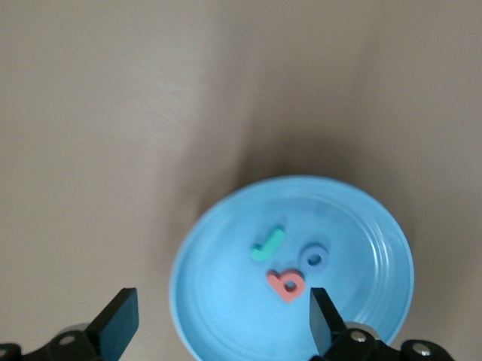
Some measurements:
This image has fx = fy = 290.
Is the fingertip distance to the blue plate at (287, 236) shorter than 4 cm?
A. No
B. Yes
A
